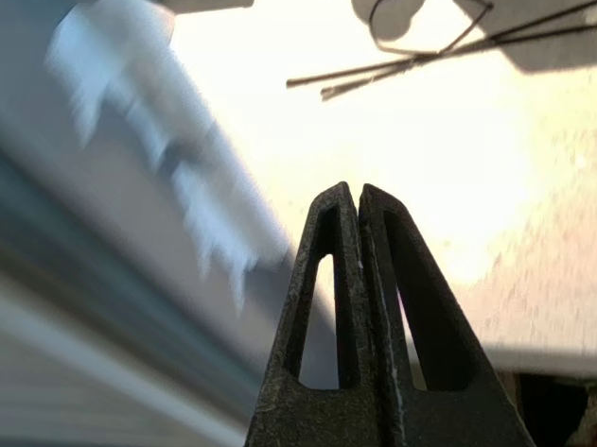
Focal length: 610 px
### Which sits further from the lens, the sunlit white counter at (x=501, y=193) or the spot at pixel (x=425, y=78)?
Ranking the spot at pixel (x=425, y=78) and the sunlit white counter at (x=501, y=193) by depth, the farther comes out as the spot at pixel (x=425, y=78).

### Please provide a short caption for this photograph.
Black gripper fingers over a bright, speckled surface

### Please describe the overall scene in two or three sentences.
Two black, tapered gripper fingers with openings in them meet above a pale, speckled surface that is partly washed out by bright light. Thin, dark, rod-like or wire-like shapes lie near the top of the view. The left side is filled by a blurred blue-grey area with white, irregular shapes on it.

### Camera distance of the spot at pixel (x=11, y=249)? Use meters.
Relative to the camera, the spot at pixel (x=11, y=249) sits at a depth of 0.156 m.

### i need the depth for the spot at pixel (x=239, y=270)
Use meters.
Relative to the camera, the spot at pixel (x=239, y=270) sits at a depth of 0.252 m.

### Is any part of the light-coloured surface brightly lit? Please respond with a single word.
Yes

